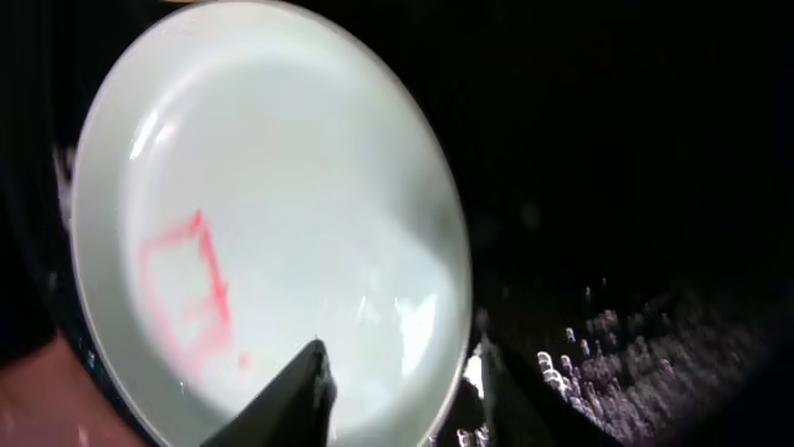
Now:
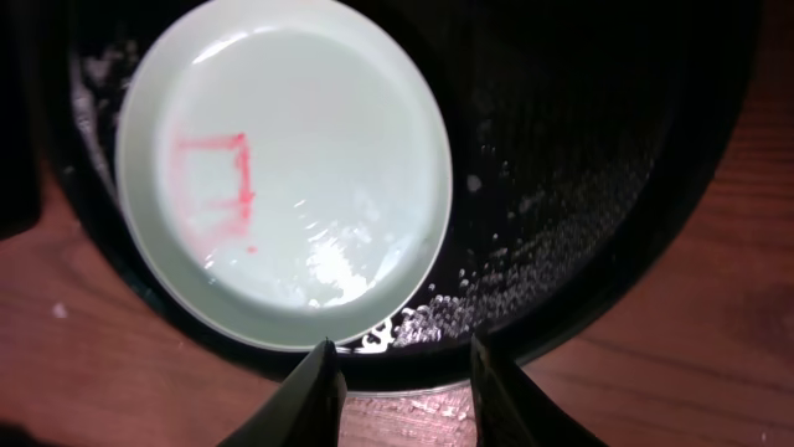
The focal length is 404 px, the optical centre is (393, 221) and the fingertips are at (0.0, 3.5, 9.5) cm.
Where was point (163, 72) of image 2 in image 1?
[107, 164]
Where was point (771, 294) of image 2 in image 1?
out of view
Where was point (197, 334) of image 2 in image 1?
out of view
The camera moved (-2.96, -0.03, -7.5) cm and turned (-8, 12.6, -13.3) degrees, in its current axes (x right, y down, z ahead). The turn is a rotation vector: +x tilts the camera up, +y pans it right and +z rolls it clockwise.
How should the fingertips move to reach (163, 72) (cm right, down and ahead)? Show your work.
In image 1: (107, 164)
Lens distortion: small
Corrected for the turn = (107, 164) rotated by (8, -12.6, 13.3) degrees = (-37, -9)
Parallax in x = -37 - 163 = -200 px
Pixels from centre = -37 - 393 = -430 px
Depth = (focal length × move right - pixels from centre × move ahead) / parallax = (404 × (-2.96) - (-430) × (-7.5)) / (-200) = (-1195.84 - 3225) / (-200) = -4420.84 / (-200) = 22.1 cm
Right of the camera ≈ -12.7 cm
Down from the camera ≈ -8.3 cm
From the fingertips = (right, down, depth) - fingertips = (-12.7, -8.3, 22.1) - (0.0, 3.5, 9.5) = (-12.7, -11.8, 12.6) cm
Is that point where the fingertips would close? no
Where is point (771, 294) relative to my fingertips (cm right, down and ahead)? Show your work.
In image 1: out of view, so can't triangulate
Estimated depth ≈ 19.3 cm
Right of the camera ≈ 18.3 cm
Down from the camera ≈ 3.5 cm
From the fingertips = (right, down, depth) - fingertips = (18.3, 3.5, 19.3) - (0.0, 3.5, 9.5) = (18.3, 0.0, 9.8) cm
Is that point where the fingertips would close? no
